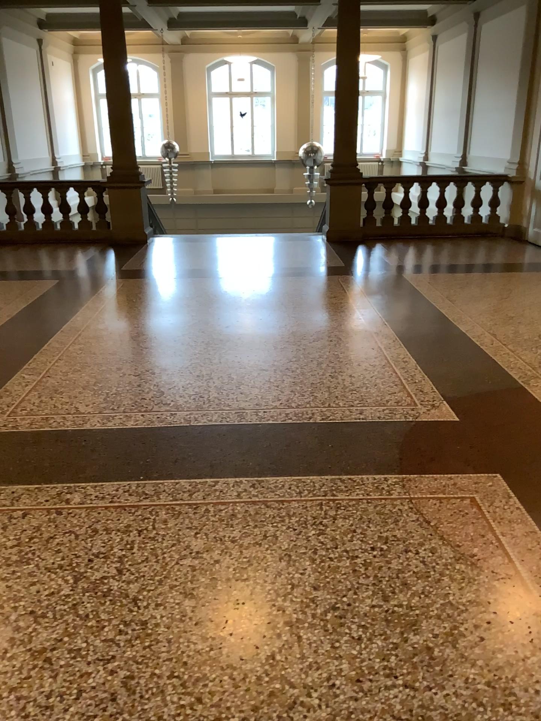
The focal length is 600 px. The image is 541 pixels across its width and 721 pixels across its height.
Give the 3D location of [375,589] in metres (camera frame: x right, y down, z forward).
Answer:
(0.37, 0.82, 2.09)

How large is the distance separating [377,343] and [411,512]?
2166 millimetres

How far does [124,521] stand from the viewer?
2.48m

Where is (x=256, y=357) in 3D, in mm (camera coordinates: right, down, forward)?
(-93, 37, 4301)

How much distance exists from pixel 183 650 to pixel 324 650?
43 cm

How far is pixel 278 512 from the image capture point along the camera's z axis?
254cm

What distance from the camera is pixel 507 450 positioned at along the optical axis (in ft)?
9.80

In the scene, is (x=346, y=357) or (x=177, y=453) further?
(x=346, y=357)

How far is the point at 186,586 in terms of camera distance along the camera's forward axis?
6.95 feet

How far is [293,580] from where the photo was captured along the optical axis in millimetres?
2139

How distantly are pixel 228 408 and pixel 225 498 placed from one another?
0.93 meters

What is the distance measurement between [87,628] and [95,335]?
10.3 ft

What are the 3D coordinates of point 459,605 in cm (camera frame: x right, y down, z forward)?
(64, 85, 201)

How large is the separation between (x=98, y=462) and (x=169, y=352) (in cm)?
159

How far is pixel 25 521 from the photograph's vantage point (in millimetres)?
2486

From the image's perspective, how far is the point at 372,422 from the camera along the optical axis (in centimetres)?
332

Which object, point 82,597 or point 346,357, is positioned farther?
point 346,357

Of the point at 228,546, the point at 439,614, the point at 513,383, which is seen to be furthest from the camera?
the point at 513,383

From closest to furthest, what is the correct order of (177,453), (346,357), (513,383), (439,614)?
(439,614), (177,453), (513,383), (346,357)

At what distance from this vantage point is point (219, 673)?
1771mm

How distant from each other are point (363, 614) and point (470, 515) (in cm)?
76

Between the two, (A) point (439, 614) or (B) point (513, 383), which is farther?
(B) point (513, 383)

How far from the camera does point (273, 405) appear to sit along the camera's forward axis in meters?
3.55
